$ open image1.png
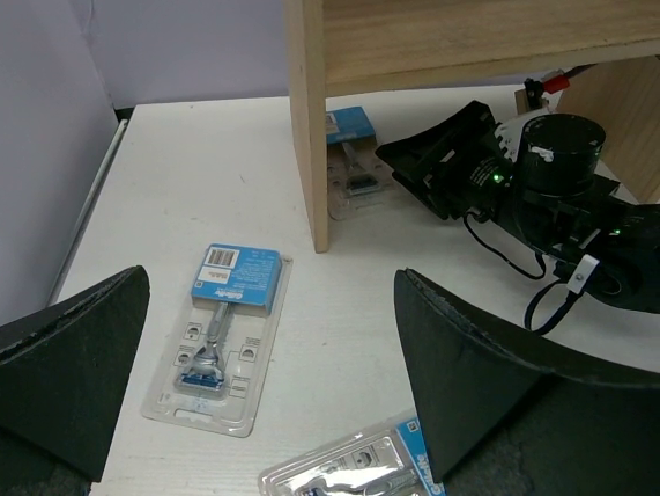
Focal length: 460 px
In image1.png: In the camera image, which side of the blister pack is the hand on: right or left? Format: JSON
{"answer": "right"}

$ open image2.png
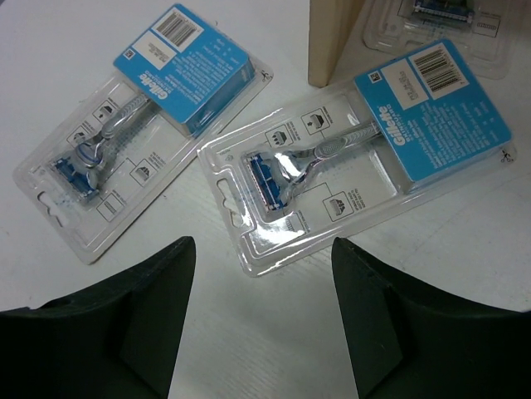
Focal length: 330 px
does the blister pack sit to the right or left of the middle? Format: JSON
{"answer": "right"}

